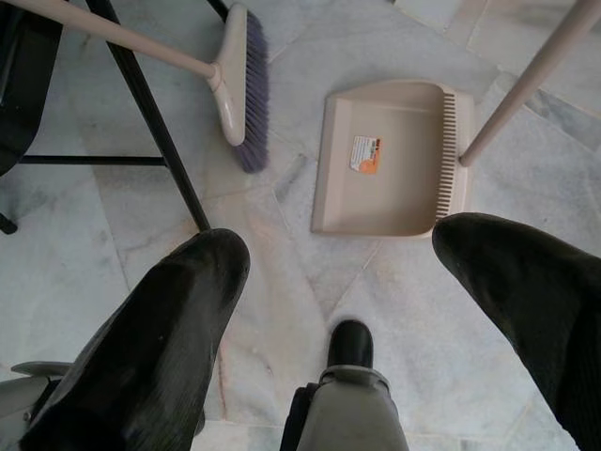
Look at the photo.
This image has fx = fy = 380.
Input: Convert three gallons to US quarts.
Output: 12 quarts
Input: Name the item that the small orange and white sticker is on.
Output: The dustpan
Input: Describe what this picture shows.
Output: A gripper with black fingers is over a marble-look tiled floor where a beige dustpan and a broom with purple bristles sit near the black legs of a piece of furniture.
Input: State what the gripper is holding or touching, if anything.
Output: The gripper doesn't appear to be holding anything.
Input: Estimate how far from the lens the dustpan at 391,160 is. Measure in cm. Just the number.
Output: 64.8
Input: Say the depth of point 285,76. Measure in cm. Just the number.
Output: 70.3
